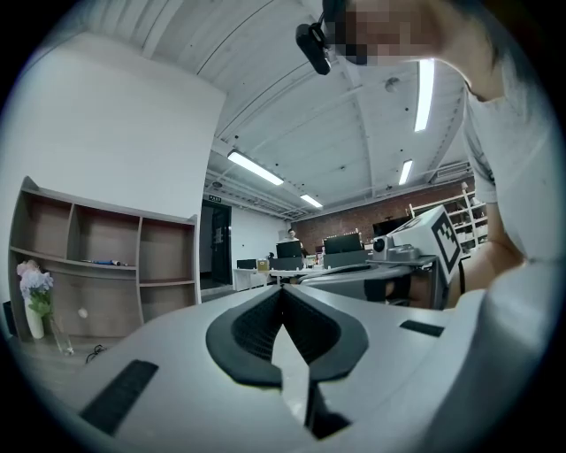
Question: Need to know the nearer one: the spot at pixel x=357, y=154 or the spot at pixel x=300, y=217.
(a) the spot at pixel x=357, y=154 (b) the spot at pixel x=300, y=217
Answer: (a)

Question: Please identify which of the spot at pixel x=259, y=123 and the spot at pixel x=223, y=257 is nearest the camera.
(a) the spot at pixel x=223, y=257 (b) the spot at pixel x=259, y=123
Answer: (b)

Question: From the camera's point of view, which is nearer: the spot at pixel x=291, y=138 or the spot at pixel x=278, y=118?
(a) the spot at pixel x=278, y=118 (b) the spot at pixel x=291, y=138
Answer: (a)

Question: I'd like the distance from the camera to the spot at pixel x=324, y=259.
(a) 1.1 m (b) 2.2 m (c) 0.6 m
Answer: (b)

